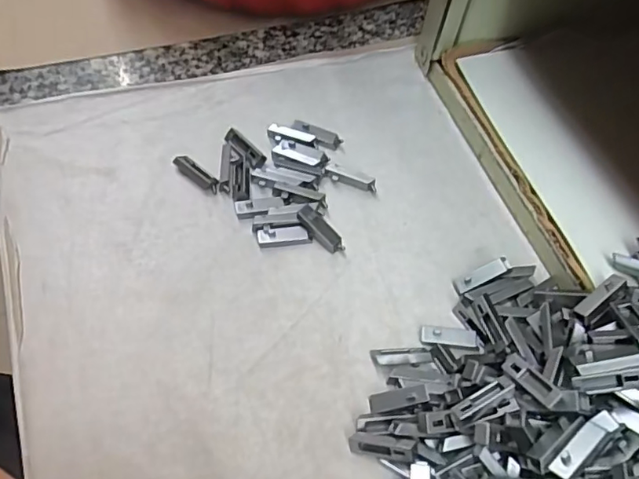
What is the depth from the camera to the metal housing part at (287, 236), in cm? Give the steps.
Opposite edges: (256, 238), (308, 233)
Physical size across the view ≈ 2.4 cm
Apparent size = √((308 − 256)² + (238 − 233)²) = 52 px
Focal length ≈ 560 px
Depth = focal length × physical size / apparent size = 560 × 2.4 / 52 = 25.8 cm
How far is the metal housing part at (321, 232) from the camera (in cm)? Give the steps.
Opposite edges: (303, 206), (343, 251)
Physical size across the view ≈ 2.8 cm
Apparent size = √((343 − 303)² + (251 − 206)²) = 60 px
Depth = focal length × physical size / apparent size = 560 × 2.8 / 60 = 26.1 cm
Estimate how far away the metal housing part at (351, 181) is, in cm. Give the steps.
Opposite edges: (324, 171), (375, 186)
Physical size across the view ≈ 2.6 cm
Apparent size = √((375 − 324)² + (186 − 171)²) = 53 px
Depth = focal length × physical size / apparent size = 560 × 2.6 / 53 = 27.5 cm
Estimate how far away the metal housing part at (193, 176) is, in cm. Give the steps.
Opposite edges: (174, 157), (217, 190)
Physical size across the view ≈ 2.6 cm
Apparent size = √((217 − 174)² + (190 − 157)²) = 54 px
Depth = focal length × physical size / apparent size = 560 × 2.6 / 54 = 27.0 cm
